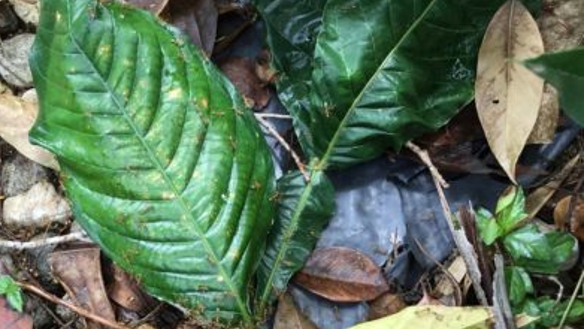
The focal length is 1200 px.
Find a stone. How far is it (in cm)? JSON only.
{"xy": [36, 208], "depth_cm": 60.3}
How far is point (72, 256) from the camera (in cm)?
59.5
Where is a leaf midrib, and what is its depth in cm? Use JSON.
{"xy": [163, 174], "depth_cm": 54.5}
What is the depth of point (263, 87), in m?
0.613
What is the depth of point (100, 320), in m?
0.584
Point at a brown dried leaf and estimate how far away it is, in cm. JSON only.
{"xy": [508, 82], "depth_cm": 57.4}
